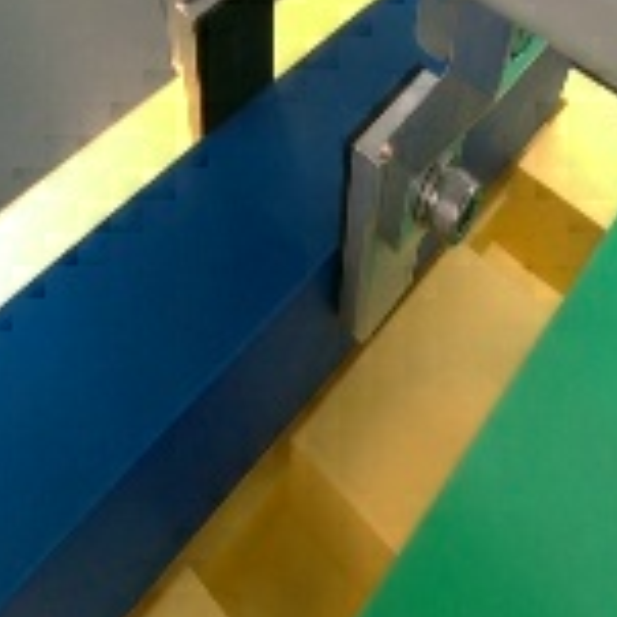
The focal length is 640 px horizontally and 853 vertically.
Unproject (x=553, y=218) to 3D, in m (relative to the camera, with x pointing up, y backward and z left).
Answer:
(0.020, -0.202, -0.075)

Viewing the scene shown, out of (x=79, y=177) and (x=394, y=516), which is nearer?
(x=394, y=516)

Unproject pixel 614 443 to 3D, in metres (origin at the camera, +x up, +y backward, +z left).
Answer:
(-0.019, -0.123, -0.057)

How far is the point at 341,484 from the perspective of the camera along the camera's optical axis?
145 mm

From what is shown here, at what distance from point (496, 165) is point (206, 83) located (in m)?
0.095

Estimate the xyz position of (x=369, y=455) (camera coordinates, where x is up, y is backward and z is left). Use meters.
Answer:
(-0.026, -0.149, -0.014)

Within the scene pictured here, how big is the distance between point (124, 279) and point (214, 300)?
0.017 meters

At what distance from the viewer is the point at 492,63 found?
4.19 inches

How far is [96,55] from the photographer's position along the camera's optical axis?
0.997 feet

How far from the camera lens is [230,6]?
0.422 feet

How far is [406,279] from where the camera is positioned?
13.5cm

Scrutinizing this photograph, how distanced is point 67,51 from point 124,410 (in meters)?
0.242

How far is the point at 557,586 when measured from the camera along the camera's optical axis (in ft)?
0.354

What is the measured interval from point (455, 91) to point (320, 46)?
5.5cm

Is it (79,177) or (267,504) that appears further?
(79,177)

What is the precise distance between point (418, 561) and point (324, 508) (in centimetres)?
4.6

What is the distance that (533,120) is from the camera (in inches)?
7.86

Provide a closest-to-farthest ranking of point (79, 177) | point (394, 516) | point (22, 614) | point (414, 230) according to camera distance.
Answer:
point (22, 614) → point (414, 230) → point (394, 516) → point (79, 177)

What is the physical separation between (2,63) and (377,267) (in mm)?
250

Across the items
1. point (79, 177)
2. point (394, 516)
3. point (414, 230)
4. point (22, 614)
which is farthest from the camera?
point (79, 177)

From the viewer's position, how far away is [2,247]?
0.564 feet

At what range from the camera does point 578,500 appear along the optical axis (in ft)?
0.381

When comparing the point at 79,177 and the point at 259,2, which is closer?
the point at 259,2
